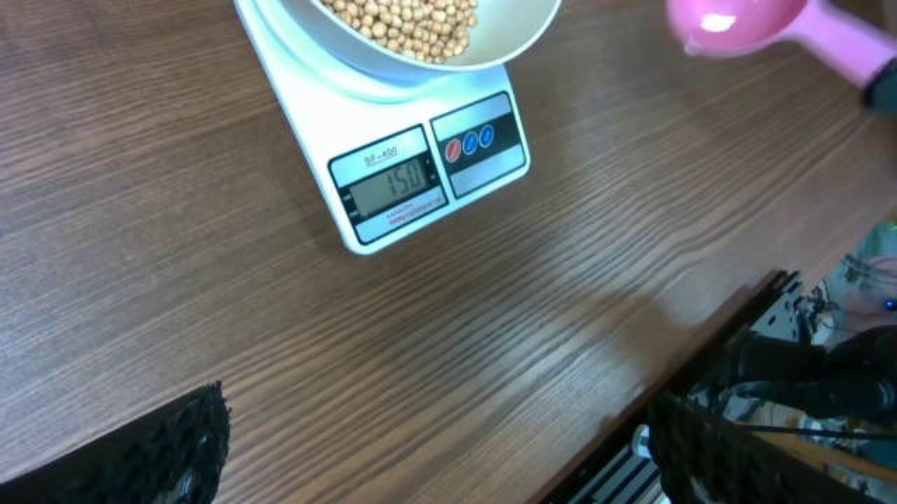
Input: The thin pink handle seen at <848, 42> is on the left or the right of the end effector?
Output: right
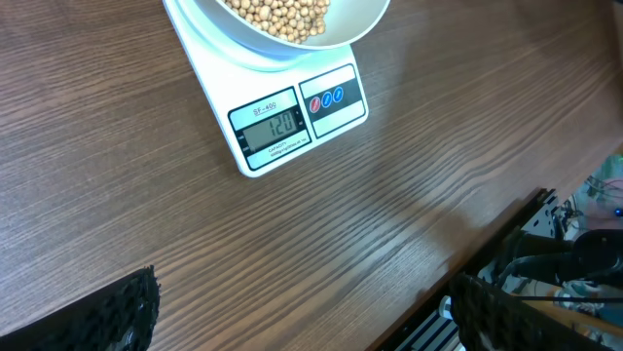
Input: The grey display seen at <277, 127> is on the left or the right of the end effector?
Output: left
